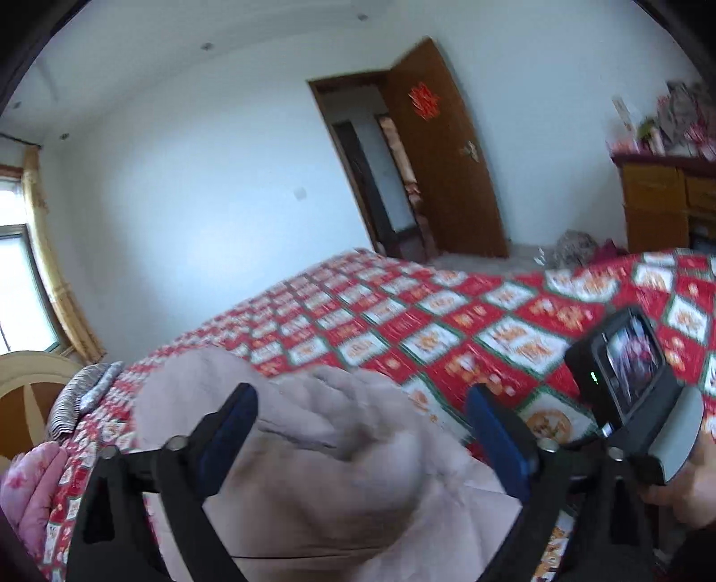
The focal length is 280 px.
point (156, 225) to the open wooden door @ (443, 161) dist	2.45 m
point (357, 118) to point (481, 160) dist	2.69 m
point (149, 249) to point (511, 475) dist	2.43 m
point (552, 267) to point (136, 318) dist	3.19 m
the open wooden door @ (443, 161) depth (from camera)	2.06 m
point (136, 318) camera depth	1.74 m
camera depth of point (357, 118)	3.47 m
